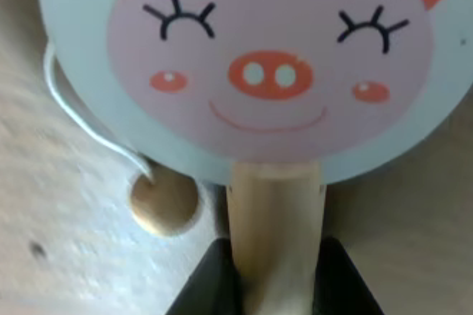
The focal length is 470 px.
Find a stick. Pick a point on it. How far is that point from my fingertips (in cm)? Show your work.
Where the fingertips would meet: at (263, 264), depth ≈ 9.5 cm
Stick: at (274, 191), depth ≈ 6.3 cm
Forward = object depth - fingertip depth = 6.3 - 9.5 = -3.2 cm
Right of the fingertips ≈ 0.2 cm
Down from the fingertips ≈ -2.1 cm
Total distance = √(forward² + right² + down²) = √((-3.2)² + 0.2² + (-2.1)²) = 3.8 cm
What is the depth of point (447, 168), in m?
0.083
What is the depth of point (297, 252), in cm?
7.3
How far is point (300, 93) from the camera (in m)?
0.055
